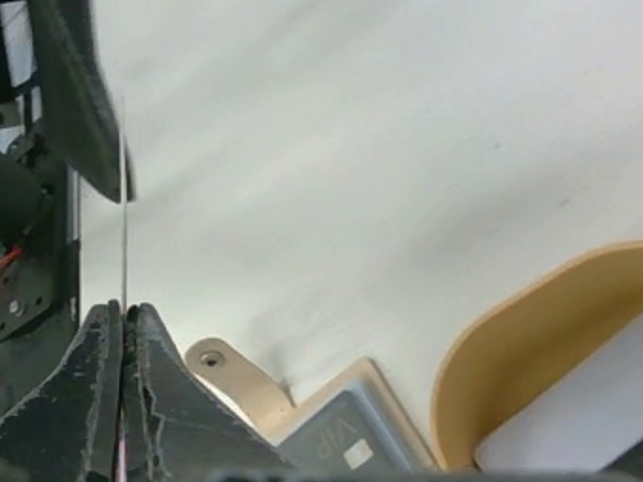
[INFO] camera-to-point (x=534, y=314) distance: 28.8 centimeters
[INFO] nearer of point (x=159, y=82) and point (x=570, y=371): point (x=570, y=371)
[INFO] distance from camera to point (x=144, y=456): 7.8 centimeters
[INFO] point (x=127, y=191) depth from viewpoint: 22.9 centimeters
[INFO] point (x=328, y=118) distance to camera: 44.1 centimeters
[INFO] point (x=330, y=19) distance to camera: 47.5 centimeters
